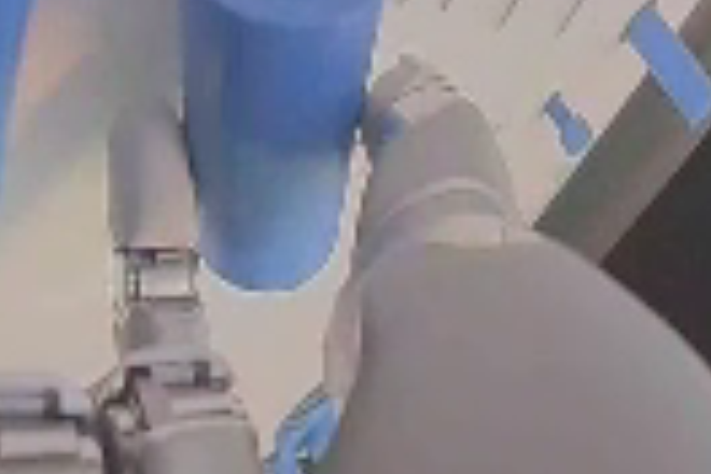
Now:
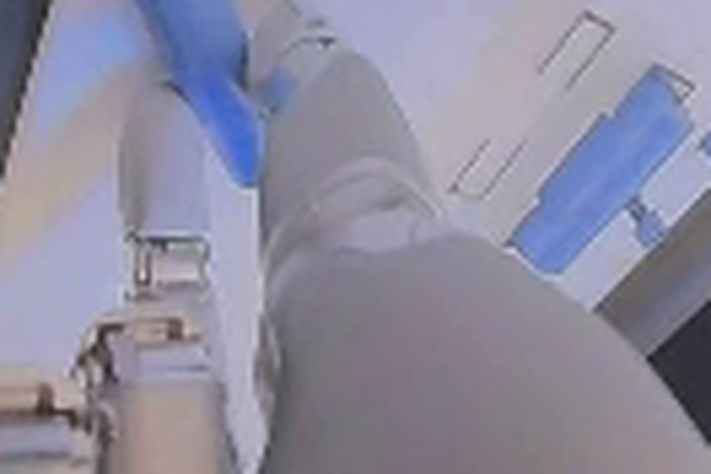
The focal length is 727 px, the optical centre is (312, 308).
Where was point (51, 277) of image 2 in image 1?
out of view
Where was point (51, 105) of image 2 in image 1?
out of view
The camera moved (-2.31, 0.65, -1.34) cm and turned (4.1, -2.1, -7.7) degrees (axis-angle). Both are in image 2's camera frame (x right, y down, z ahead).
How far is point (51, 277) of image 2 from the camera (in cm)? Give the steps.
Match in image 1: out of view, so can't triangulate
Depth by eye ≈ 15.5 cm
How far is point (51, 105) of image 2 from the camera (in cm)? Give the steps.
Match in image 1: out of view, so can't triangulate
Depth by eye ≈ 12.1 cm
